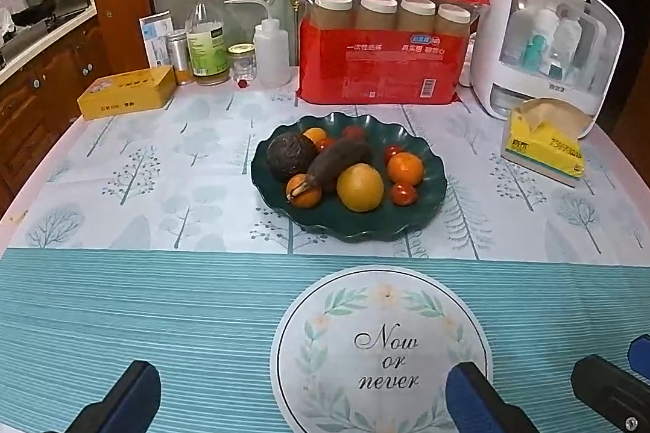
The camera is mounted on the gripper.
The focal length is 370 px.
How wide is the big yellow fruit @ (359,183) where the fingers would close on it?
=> about 0.051m
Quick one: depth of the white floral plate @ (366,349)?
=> about 0.320m
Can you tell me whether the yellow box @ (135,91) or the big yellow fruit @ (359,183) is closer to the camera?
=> the big yellow fruit
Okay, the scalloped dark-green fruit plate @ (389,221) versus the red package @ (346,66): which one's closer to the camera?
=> the scalloped dark-green fruit plate
